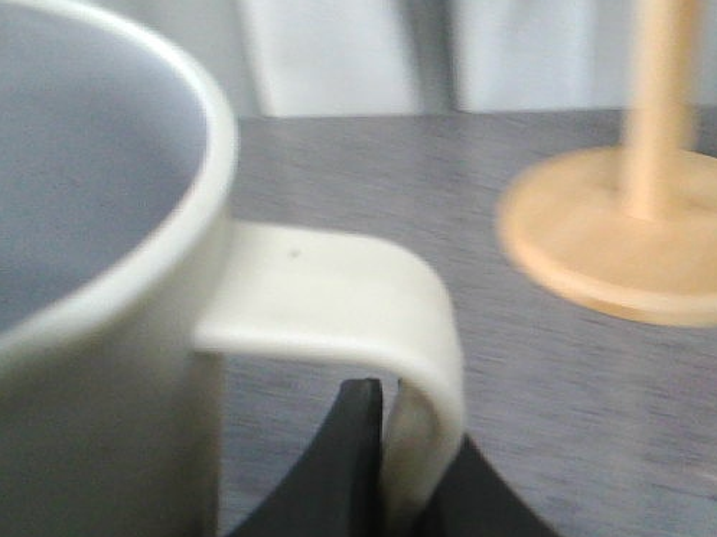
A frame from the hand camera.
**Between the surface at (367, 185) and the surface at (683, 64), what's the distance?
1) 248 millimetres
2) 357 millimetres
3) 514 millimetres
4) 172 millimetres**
4) 172 millimetres

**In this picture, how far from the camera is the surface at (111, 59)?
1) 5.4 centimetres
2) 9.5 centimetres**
2) 9.5 centimetres

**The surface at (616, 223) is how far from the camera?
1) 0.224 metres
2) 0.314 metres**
2) 0.314 metres

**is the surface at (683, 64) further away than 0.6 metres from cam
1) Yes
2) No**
2) No

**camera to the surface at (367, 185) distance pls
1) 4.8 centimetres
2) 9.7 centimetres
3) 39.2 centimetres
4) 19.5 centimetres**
3) 39.2 centimetres

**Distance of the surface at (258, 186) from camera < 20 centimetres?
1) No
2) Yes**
1) No

